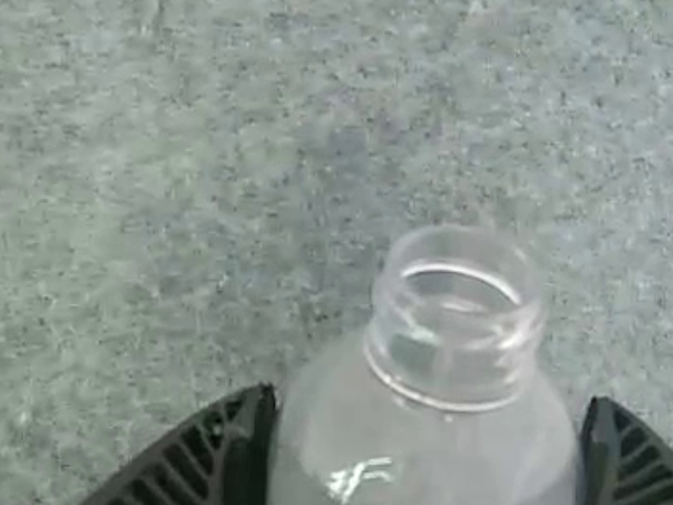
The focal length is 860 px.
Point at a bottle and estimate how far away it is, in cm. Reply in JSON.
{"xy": [423, 490], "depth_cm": 12.1}
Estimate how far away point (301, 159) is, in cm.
30.8
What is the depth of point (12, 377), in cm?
25.8
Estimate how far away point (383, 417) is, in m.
0.125
